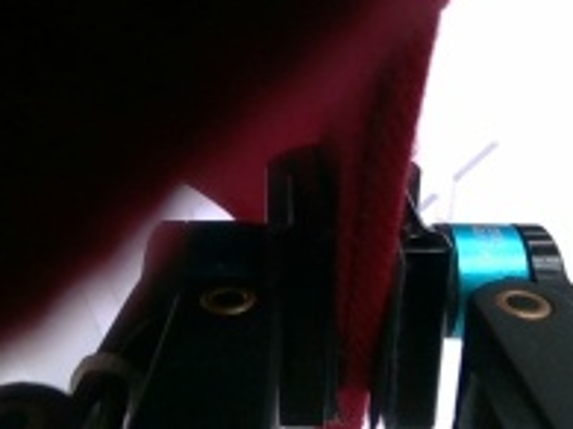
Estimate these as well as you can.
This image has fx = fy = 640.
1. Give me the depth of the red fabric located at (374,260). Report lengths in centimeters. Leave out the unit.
7.9
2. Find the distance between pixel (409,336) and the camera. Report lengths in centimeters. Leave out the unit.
8.3
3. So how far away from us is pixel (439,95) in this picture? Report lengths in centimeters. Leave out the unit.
37.2
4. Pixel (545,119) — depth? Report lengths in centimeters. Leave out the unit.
34.8
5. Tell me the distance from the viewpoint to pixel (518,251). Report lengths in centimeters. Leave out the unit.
8.3
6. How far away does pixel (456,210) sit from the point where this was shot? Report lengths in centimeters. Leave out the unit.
31.3
